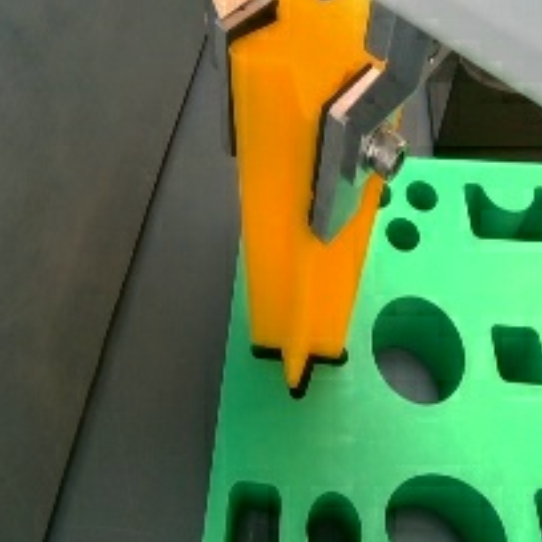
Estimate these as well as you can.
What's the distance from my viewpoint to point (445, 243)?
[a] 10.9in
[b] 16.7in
a
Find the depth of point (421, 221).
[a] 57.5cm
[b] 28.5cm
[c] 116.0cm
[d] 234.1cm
b
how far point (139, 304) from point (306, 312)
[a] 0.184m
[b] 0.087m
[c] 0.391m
a
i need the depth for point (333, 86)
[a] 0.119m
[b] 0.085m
a
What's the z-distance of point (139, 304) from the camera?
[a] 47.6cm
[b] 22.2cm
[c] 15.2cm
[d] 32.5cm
d
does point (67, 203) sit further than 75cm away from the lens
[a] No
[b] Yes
a
